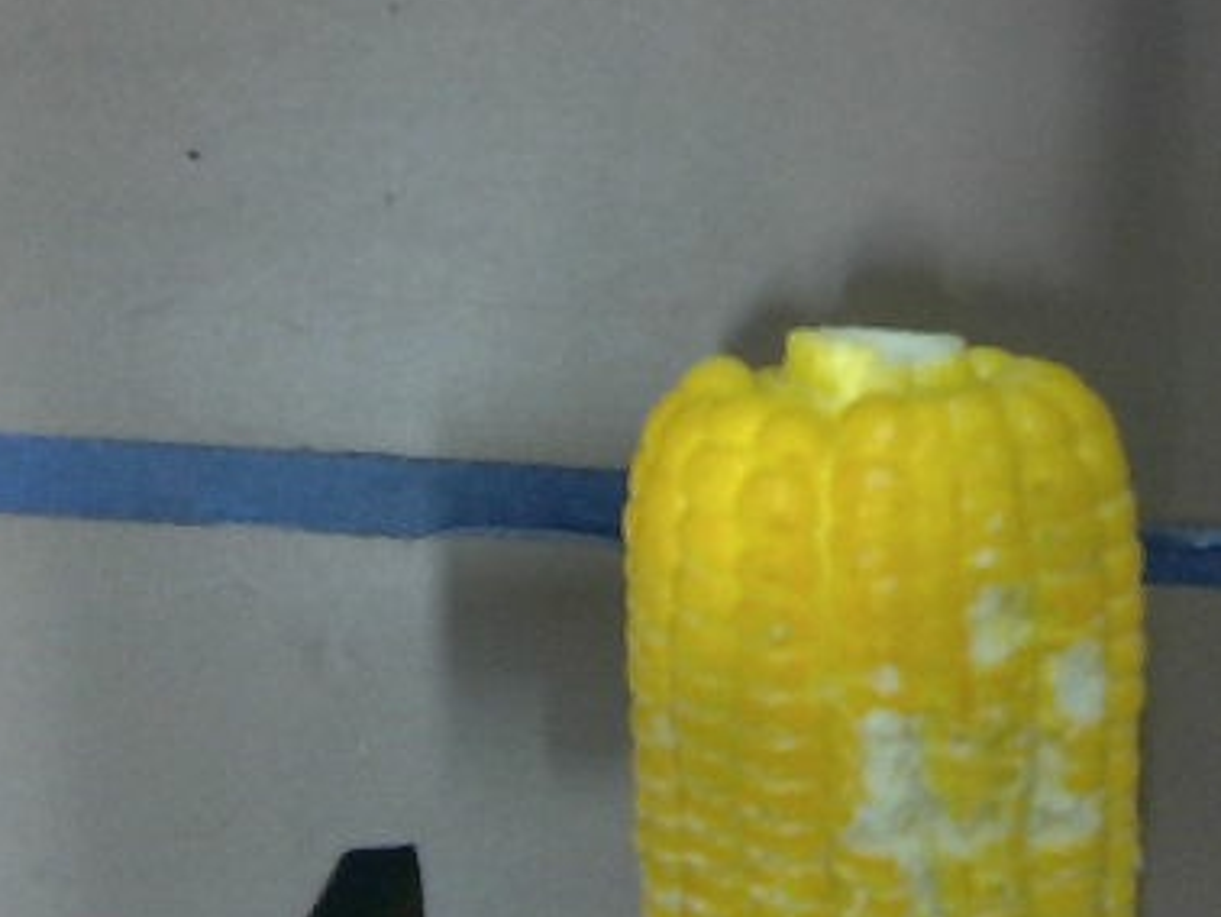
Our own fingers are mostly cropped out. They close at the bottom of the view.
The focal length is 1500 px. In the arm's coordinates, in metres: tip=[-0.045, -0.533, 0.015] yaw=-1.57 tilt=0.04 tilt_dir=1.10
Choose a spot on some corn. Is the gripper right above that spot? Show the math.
Corn: at (889, 728)
Spot straight below the gripper: (868, 878)
Gap right in the image ≈ 0.002 m
Gap up in the image ≈ 0.027 m
Image right, in the arm's axes = (cos(yaw), sin(yaw)) = (cos(-1.57), sin(-1.57)) = (0.001, -1.000)
Image up, in the arm's axes = (-sin(yaw), cos(yaw)) = (1.000, 0.001)
Move = gap right × image right + gap up × image up = 0.002 × (0.001, -1.000) + 0.027 × (1.000, 0.001) = (0.027, -0.002) m
New position = tip + move = (-0.045, -0.533) + (0.027, -0.002) = (-0.018, -0.535) m
Distance to move = √(0.027² + (-0.002)²) = 0.027 m
Lined up (within 0.02 m)? 0.027 ≥ 0.02, so no
